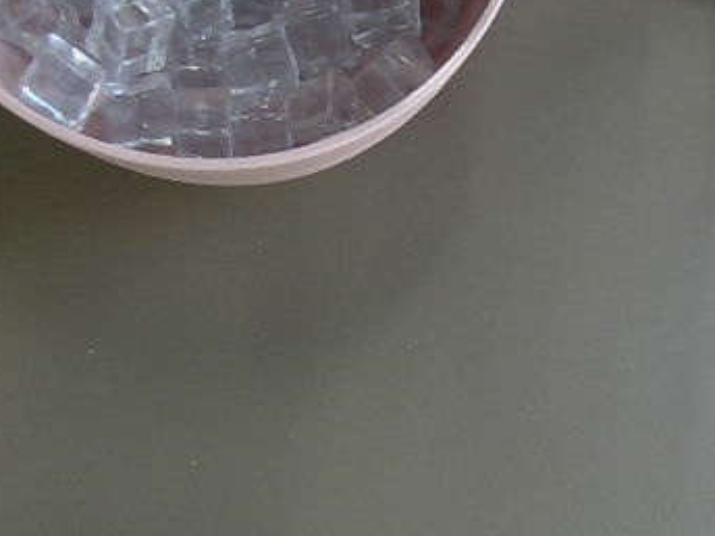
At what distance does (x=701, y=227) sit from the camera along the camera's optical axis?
0.379 m

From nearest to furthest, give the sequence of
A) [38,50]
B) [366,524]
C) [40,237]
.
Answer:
[38,50]
[366,524]
[40,237]

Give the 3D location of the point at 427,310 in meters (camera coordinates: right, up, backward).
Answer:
(0.027, -0.017, -0.372)

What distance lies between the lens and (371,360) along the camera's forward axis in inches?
14.48

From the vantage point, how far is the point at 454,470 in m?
0.358

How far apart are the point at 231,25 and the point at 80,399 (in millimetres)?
148

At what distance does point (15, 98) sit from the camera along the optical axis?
292 millimetres

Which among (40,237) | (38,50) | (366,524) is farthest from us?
(40,237)

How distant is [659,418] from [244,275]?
0.558 feet

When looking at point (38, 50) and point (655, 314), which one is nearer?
point (38, 50)

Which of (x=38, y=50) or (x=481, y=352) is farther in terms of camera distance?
(x=481, y=352)

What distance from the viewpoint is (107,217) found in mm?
381

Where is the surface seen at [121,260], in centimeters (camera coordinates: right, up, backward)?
(-9.0, 0.2, -37.7)

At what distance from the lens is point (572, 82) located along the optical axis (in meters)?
0.394

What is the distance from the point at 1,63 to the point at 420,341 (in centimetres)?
17.5

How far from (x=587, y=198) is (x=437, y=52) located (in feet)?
0.323

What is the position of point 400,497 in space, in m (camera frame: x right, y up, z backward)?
(0.016, -0.086, -0.356)

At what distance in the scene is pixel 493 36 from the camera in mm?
399

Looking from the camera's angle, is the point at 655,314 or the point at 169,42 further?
the point at 655,314

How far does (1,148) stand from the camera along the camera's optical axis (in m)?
0.388

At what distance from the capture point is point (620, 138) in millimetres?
388

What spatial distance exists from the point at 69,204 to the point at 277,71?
0.106 meters

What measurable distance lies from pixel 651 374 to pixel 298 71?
175mm
